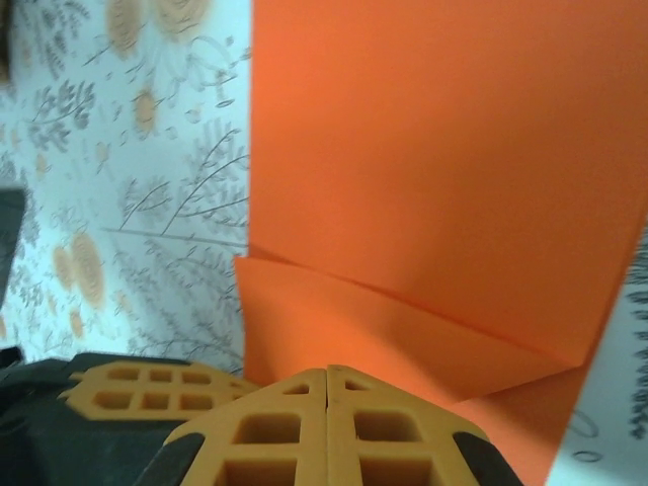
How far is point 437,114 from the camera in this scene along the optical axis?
0.09 meters

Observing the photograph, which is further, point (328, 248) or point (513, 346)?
point (328, 248)

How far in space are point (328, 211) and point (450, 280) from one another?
0.124ft

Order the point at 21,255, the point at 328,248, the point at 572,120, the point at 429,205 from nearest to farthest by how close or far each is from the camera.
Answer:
1. the point at 572,120
2. the point at 429,205
3. the point at 328,248
4. the point at 21,255

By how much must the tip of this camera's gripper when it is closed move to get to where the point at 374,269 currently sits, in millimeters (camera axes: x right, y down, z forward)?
(12, -27, 11)

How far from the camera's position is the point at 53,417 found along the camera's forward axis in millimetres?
102

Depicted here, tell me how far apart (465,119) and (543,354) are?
0.168 feet

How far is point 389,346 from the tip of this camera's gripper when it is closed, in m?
0.02

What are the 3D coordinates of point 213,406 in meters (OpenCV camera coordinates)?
(-0.035, 0.051, 0.125)

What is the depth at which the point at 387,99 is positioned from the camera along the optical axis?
0.09 meters

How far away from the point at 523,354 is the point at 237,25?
118 millimetres

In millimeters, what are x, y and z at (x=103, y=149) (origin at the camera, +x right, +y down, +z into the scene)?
(-107, -45, 192)

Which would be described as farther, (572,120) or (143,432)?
(143,432)

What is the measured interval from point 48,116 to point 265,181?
183mm

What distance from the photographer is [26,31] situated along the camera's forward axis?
0.734ft

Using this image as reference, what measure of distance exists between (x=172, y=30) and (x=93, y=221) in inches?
4.75

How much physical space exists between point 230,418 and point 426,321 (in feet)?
0.17

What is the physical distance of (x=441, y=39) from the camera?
83 millimetres

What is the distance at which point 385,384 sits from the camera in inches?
3.20

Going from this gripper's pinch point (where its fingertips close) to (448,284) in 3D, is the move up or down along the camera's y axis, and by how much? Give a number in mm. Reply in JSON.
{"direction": "up", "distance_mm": 25}

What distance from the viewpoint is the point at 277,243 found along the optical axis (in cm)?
12.6

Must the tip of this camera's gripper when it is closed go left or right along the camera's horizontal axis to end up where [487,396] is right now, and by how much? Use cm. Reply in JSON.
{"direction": "right", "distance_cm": 3.7}

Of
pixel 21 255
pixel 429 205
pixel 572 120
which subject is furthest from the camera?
pixel 21 255

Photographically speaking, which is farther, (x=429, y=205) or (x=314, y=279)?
(x=314, y=279)

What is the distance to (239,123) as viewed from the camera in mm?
128

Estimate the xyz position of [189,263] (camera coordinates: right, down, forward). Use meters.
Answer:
(-0.055, 0.009, 0.162)

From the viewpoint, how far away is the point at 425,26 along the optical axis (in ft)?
0.28
